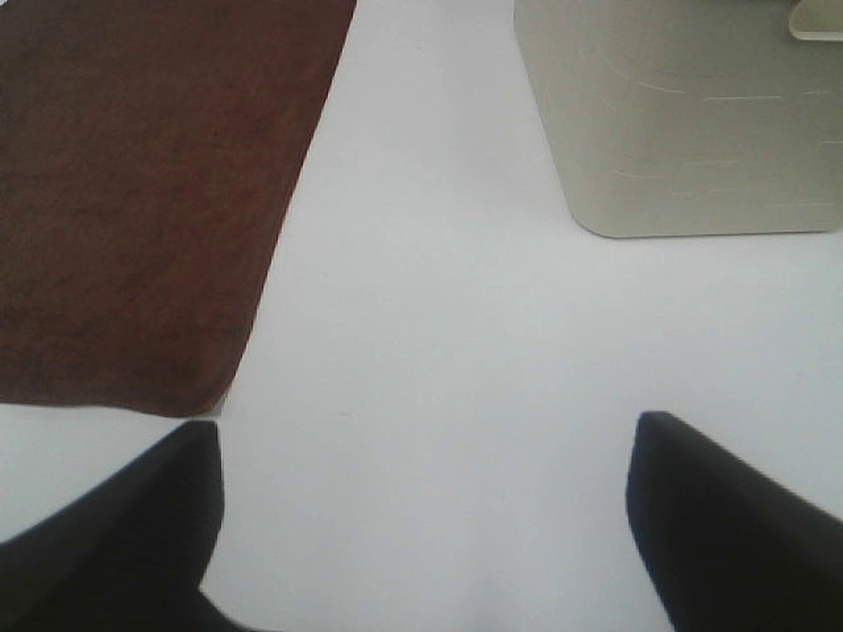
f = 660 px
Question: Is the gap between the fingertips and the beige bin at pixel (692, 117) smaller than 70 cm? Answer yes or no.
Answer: yes

